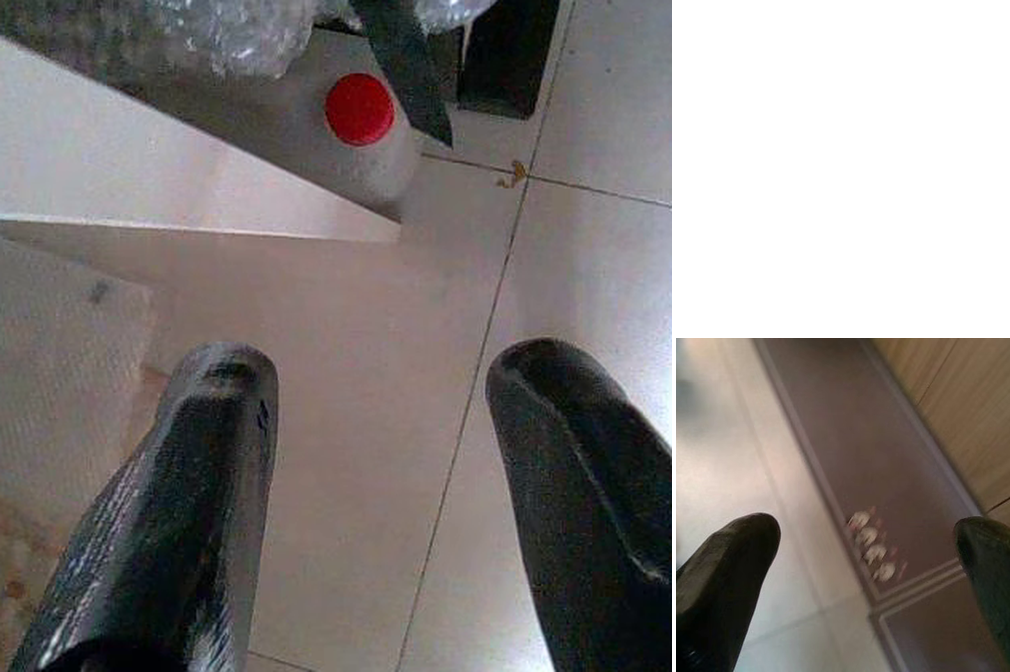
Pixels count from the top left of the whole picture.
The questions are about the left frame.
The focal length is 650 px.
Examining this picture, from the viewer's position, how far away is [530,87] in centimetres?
59.2

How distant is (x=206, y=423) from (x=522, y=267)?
594 millimetres

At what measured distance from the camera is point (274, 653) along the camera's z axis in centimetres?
74.0

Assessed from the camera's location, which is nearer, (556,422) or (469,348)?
(556,422)

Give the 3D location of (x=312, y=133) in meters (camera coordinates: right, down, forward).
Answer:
(-0.015, -0.127, 0.409)

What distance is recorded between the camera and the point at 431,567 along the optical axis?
68.9 cm

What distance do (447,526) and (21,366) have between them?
1.718 ft

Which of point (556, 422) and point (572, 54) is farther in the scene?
point (572, 54)

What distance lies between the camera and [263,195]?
0.18m

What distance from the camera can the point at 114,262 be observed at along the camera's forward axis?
2.381 feet

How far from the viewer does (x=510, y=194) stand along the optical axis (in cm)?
62.9

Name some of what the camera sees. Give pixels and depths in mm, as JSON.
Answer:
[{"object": "red cap", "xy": [361, 110], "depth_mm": 399}]

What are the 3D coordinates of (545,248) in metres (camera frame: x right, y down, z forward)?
(0.203, -0.085, 0.628)

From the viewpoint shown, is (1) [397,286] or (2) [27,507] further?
(2) [27,507]

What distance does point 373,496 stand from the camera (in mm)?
692

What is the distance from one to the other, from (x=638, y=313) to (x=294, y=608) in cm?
48.4

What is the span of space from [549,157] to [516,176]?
0.04 metres

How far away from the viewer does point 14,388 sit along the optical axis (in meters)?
0.77
